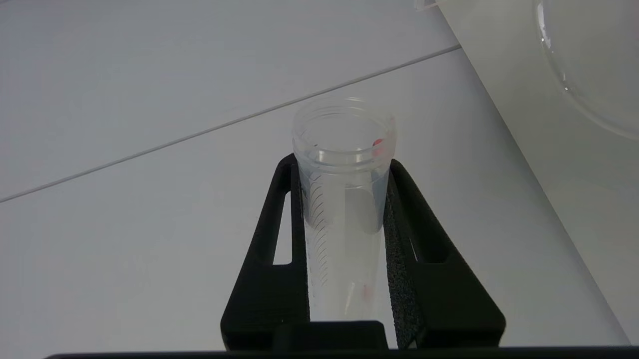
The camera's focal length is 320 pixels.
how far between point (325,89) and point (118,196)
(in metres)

0.301

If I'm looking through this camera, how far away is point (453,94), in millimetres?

372

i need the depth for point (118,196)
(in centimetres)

41.7

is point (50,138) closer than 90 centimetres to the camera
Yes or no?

Yes.

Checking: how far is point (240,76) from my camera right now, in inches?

16.8

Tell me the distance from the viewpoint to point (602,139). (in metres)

0.246

